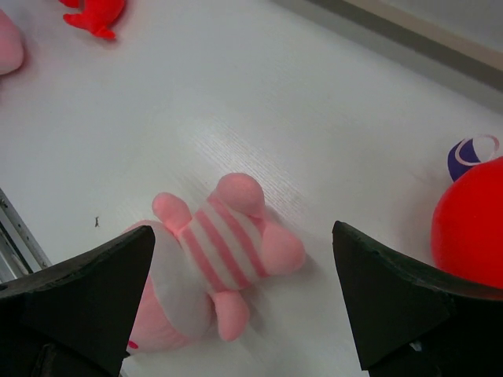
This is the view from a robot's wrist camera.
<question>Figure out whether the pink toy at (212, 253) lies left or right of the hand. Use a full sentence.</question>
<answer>The lateral correction needed for the pink toy at (212, 253) is to the left.</answer>
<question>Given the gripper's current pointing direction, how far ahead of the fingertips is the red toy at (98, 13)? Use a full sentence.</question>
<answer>The forward offset of the red toy at (98, 13) from the gripper's fingertips along the approach axis is 34.6 centimeters.</answer>
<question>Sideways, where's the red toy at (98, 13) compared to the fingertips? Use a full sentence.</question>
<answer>The lateral offset of the red toy at (98, 13) from the gripper fingertips is 19.1 centimeters to the left.</answer>
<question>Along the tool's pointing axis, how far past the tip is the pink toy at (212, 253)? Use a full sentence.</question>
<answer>For the fingertips to be even with the pink toy at (212, 253), the arm must advance 3.9 centimeters.</answer>
